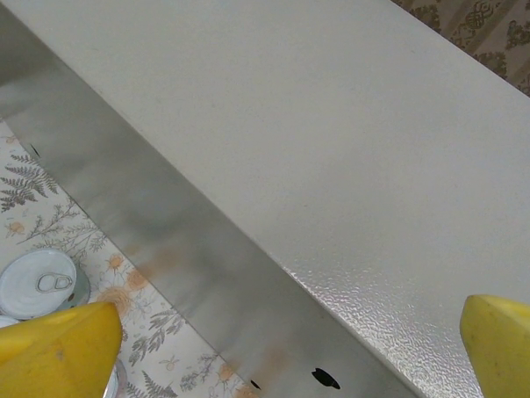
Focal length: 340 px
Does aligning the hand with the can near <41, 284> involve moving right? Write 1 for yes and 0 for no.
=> 0
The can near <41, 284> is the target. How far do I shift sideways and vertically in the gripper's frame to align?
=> It's 260 mm to the left and 175 mm down.
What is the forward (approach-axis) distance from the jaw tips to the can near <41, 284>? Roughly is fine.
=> Something like 210 mm.
